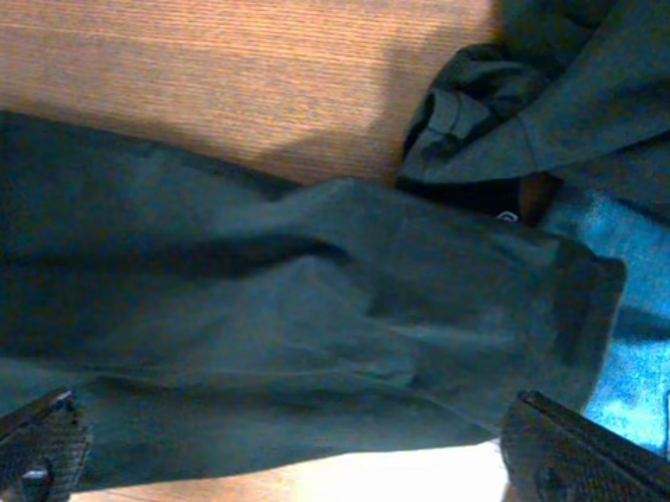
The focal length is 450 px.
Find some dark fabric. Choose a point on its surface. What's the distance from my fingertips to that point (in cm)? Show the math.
Where the fingertips would meet: pixel (292, 416), depth ≈ 9.5 cm
Dark fabric: pixel (277, 322), depth ≈ 32.3 cm
Forward = object depth − fingertip depth = 32.3 − 9.5 = 22.8 cm
Right of the fingertips ≈ -1.1 cm
Down from the fingertips ≈ 1.7 cm
Straight-line distance = √(forward² + right² + down²) = √(22.8² + (-1.1)² + 1.7²) = 22.9 cm
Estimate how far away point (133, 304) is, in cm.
32.9
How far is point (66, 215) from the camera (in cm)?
32.7
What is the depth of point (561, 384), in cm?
22.2
